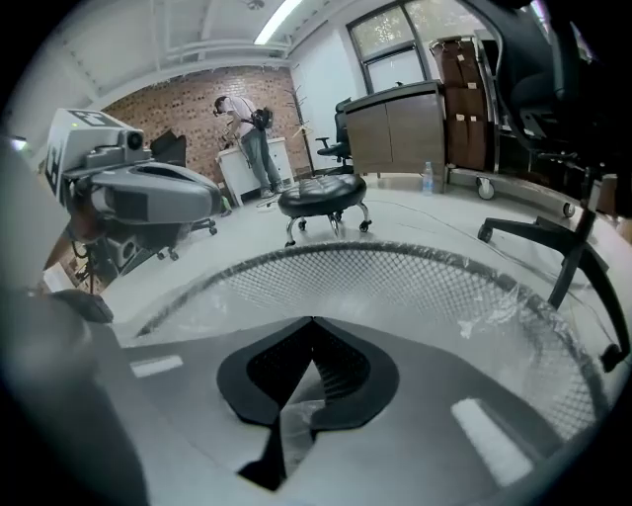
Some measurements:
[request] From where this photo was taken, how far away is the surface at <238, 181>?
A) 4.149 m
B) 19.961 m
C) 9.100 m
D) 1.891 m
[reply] D
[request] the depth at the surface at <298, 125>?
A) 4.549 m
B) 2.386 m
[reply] B
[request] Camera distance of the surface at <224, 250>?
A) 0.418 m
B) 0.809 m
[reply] B
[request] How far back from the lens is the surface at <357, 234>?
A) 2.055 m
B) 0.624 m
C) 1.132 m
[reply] B
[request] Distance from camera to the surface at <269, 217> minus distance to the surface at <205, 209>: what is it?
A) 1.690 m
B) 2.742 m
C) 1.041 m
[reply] C
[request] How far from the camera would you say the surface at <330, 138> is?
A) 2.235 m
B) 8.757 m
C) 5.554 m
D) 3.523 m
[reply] A
